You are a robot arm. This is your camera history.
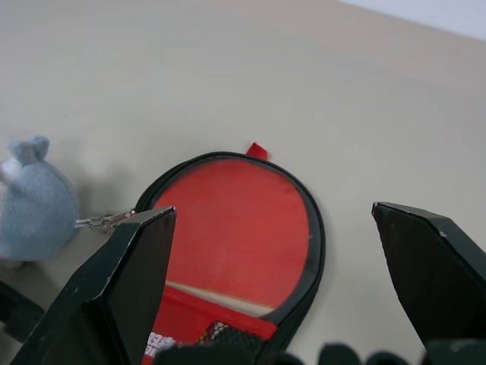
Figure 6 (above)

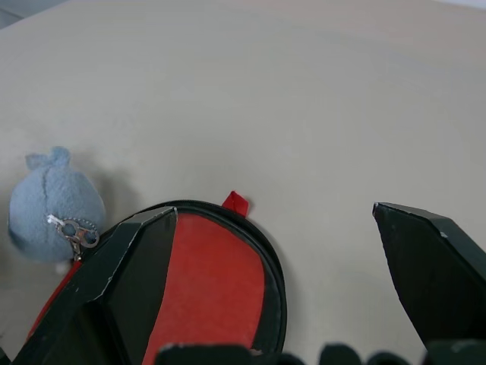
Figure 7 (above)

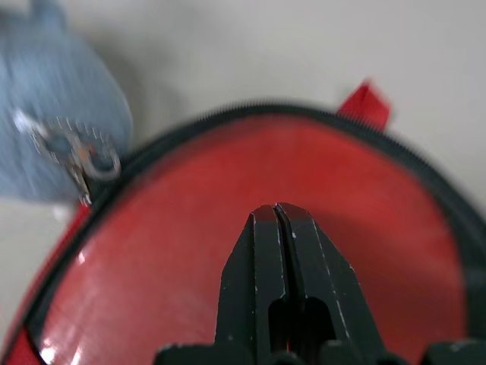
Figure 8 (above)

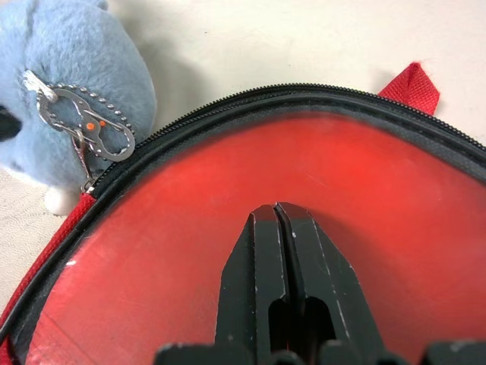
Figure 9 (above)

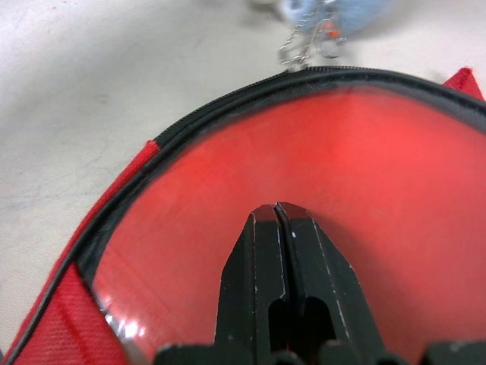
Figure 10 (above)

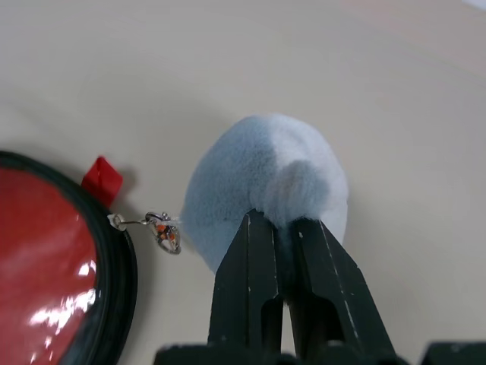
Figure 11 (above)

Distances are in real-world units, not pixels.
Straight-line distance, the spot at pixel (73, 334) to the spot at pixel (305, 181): 6 in.
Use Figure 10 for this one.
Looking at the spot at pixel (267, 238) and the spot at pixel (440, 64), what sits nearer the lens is the spot at pixel (267, 238).
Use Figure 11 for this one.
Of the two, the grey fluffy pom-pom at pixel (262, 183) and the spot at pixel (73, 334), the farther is the spot at pixel (73, 334).
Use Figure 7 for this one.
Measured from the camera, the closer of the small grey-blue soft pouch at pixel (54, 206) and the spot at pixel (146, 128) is the small grey-blue soft pouch at pixel (54, 206).
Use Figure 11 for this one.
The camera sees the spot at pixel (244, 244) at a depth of 3 in.
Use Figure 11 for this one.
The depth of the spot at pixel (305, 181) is 3 in.
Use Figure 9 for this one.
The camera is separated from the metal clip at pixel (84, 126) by 4 in.
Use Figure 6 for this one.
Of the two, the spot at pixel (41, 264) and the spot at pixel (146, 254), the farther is the spot at pixel (41, 264).
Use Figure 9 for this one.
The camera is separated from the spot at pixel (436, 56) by 6 in.
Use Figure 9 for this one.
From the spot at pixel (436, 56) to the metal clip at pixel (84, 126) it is 6 in.
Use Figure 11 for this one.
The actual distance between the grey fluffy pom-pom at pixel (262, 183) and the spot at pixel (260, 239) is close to 1 in.
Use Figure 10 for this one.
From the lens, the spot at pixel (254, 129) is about 5 in away.
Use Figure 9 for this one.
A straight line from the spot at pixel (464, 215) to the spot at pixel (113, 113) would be 5 in long.
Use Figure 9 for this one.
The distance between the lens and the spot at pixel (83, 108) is 4 in.
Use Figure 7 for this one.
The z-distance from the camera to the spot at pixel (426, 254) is 3 in.
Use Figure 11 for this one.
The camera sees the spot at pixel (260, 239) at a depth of 3 in.
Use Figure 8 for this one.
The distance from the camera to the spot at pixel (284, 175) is 5 in.
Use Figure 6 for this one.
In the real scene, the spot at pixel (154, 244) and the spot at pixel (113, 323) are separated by 1 in, point to point.
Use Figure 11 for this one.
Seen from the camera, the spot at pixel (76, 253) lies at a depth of 7 in.
